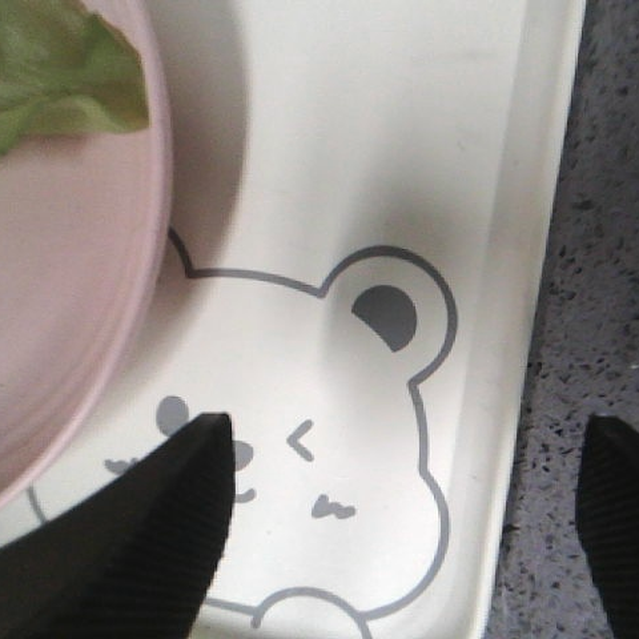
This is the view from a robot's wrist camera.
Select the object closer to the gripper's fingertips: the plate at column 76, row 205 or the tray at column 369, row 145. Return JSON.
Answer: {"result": "tray"}
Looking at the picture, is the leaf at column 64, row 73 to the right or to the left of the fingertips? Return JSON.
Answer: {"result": "left"}
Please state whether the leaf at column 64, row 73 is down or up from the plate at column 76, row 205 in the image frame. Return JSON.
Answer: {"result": "up"}
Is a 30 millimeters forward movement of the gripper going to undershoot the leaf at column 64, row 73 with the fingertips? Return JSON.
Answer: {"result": true}
